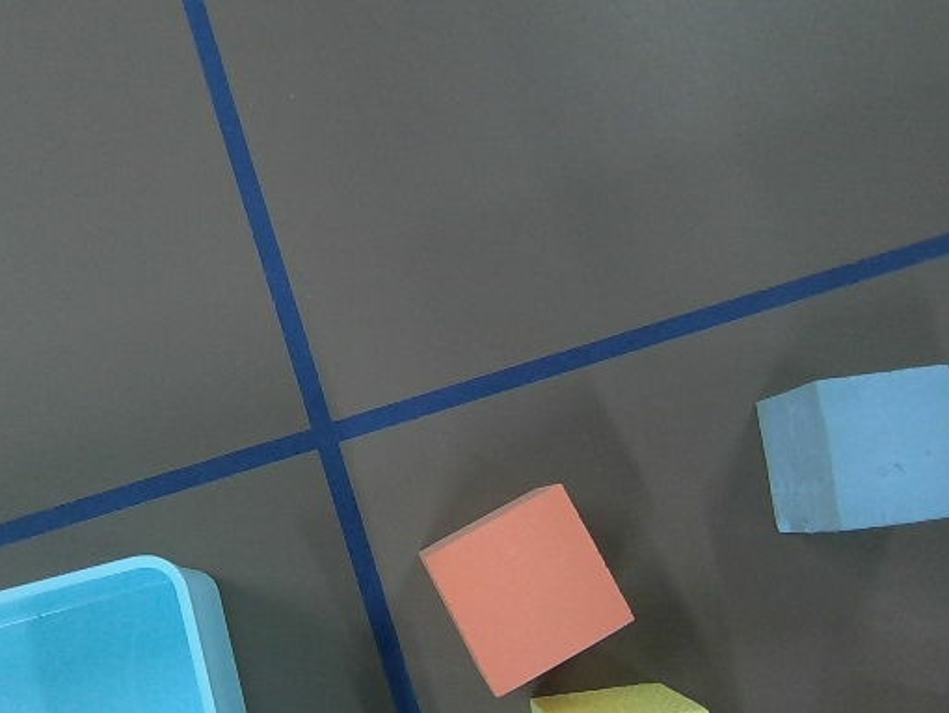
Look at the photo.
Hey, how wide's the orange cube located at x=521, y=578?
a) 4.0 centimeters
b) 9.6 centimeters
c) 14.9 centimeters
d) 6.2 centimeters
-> d
